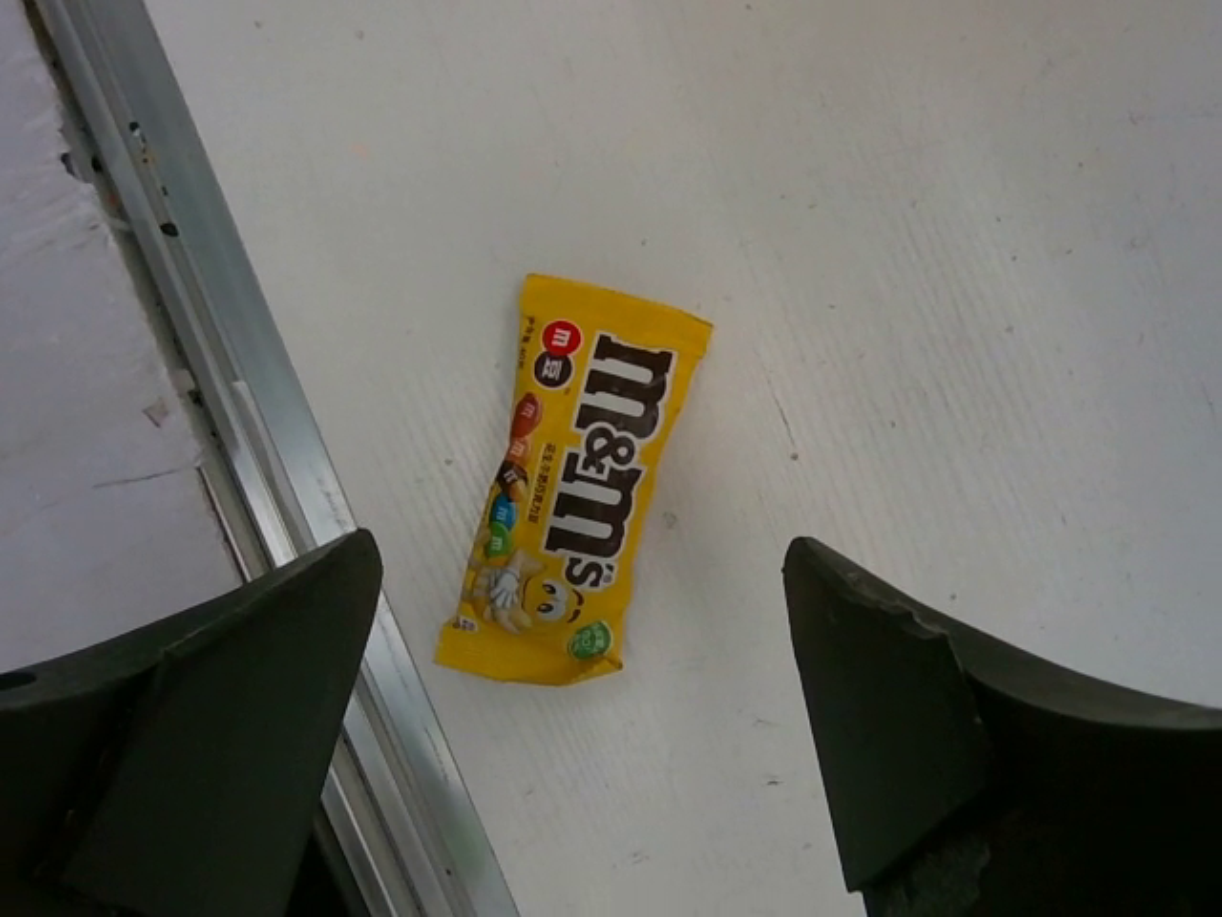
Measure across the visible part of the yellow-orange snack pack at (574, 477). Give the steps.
True size ≈ 13.4 cm
Opposite edges: (524, 681), (621, 294)
Size in pixels = √((621 - 524)² + (681 - 294)²) = 399 px
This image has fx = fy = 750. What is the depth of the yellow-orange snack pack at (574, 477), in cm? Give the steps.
Distance = focal length × true size / size in pixels = 750 × 13.4 / 399 = 25.2 cm
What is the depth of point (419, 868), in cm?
27.7
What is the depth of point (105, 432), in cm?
27.3
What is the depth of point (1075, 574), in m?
0.251
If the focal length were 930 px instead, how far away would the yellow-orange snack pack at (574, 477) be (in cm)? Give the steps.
Distance = focal length × true size / size in pixels = 930 × 13.4 / 399 = 31.2 cm
